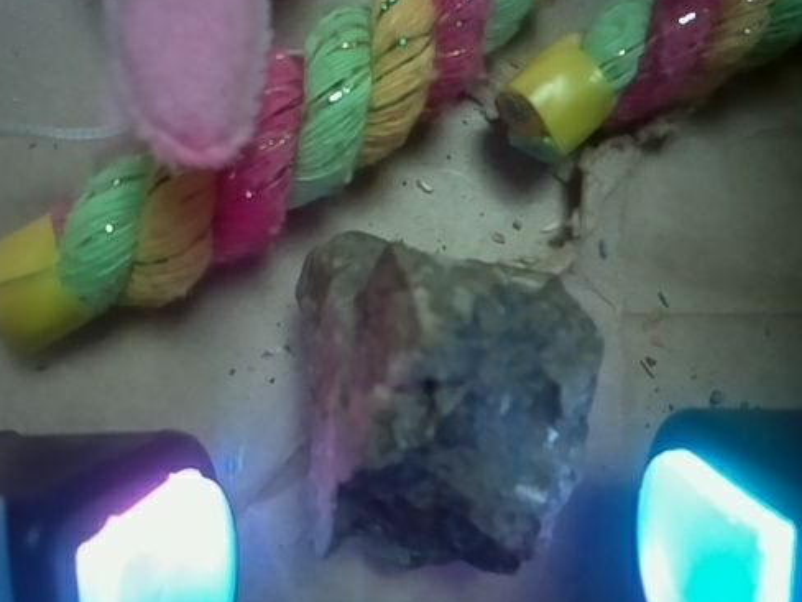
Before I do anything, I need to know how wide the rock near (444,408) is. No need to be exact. It measures about 0.03 meters.
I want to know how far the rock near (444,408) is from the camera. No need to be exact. 0.05 meters, roughly.
